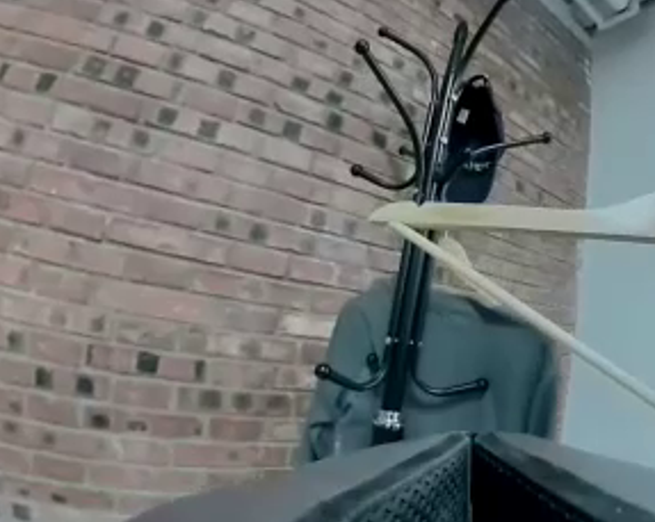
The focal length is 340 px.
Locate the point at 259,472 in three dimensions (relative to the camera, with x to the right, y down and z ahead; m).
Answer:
(-0.177, 0.457, 0.730)

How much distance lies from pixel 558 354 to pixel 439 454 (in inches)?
16.96

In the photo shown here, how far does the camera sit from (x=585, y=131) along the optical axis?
3.737 feet

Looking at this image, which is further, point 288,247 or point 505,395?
point 288,247

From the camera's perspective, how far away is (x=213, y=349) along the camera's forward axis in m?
0.724

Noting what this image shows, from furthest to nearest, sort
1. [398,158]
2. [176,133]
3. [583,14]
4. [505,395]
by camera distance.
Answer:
[583,14]
[398,158]
[176,133]
[505,395]

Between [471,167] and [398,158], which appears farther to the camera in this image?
[398,158]

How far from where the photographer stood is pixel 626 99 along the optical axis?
99.5 cm

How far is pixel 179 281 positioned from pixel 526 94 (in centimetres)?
121.0

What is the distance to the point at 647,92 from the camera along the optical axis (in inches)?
35.59

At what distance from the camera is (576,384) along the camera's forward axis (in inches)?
40.13

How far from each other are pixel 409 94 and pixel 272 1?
423 millimetres

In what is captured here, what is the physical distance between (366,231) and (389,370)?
38.9cm

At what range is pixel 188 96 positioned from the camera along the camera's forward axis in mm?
723

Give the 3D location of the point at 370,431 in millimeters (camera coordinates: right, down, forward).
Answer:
(62, 307, 590)

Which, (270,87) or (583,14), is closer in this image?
(270,87)

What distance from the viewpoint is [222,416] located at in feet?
2.363

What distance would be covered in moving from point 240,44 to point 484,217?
76.0cm

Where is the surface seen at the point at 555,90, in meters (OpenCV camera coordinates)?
(0.854, -0.718, 1.083)

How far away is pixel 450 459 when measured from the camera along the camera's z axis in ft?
0.300

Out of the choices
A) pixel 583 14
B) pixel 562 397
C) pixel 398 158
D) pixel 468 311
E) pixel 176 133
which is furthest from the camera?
pixel 583 14

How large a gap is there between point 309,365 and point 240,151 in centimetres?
48.0

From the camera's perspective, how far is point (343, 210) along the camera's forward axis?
816 mm
